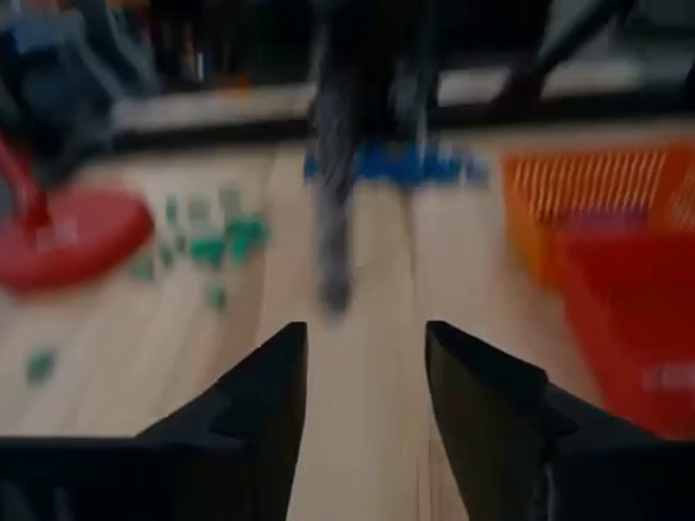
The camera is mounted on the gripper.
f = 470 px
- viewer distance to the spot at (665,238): 0.29 m.
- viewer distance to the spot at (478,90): 0.59 m.
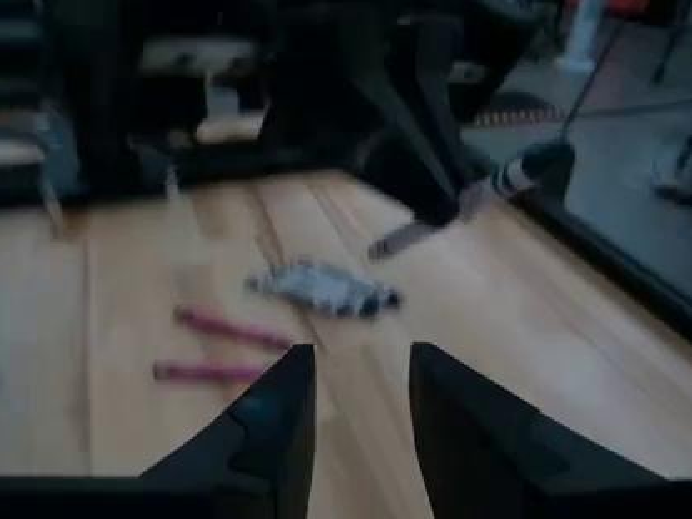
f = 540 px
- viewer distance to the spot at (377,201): 0.53 m.
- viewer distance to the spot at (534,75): 3.86 m.
